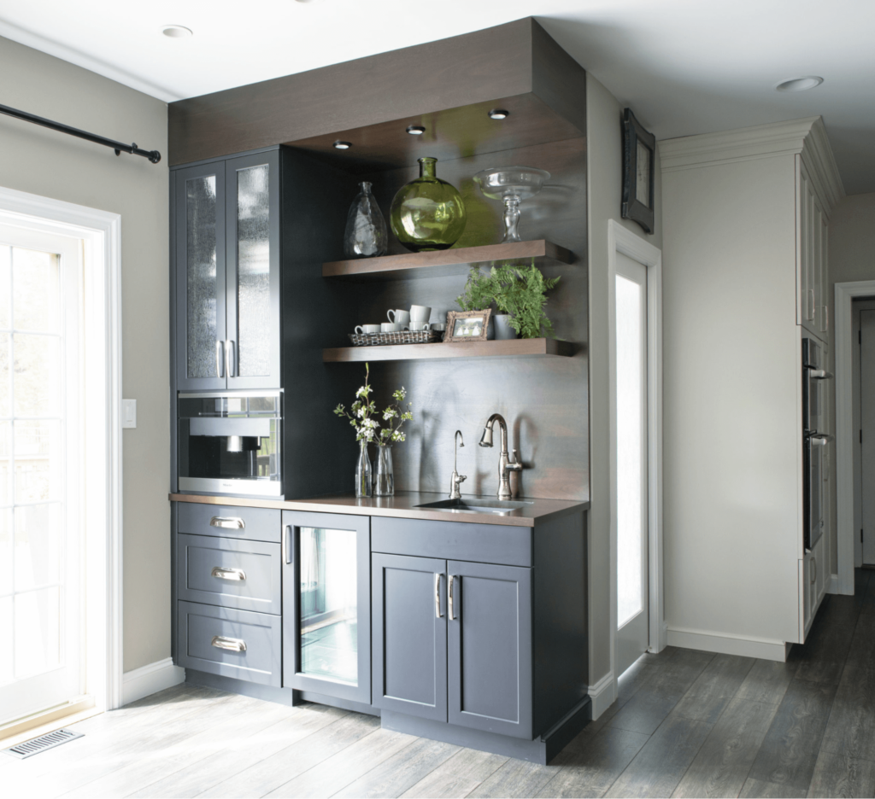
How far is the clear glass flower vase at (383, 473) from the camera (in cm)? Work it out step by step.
Edge pixels: (384, 444), (383, 496)
Physical size ≈ 22.4 cm
Size in pixels = √((384 - 383)² + (496 - 444)²) = 52 px
Focal length ≈ 770 px
Distance = focal length · physical size / size in pixels = 770 · 22.4 / 52 = 331.7 cm
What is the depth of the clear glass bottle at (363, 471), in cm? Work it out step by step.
Edge pixels: (363, 438), (363, 497)
Physical size ≈ 25.5 cm
Size in pixels = 497 - 438 = 59 px
Distance = focal length · physical size / size in pixels = 770 · 25.5 / 59 = 332.8 cm
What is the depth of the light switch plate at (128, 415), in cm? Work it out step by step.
Edge pixels: (129, 398), (128, 428)
Physical size ≈ 12.5 cm
Size in pixels = √((129 - 128)² + (428 - 398)²) = 30 px
Distance = focal length · physical size / size in pixels = 770 · 12.5 / 30 = 320.8 cm
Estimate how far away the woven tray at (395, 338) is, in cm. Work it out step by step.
Edge pixels: (351, 341), (442, 335)
Physical size ≈ 38.9 cm
Size in pixels = √((442 - 351)² + (341 - 335)²) = 91 px
Distance = focal length · physical size / size in pixels = 770 · 38.9 / 91 = 329.2 cm
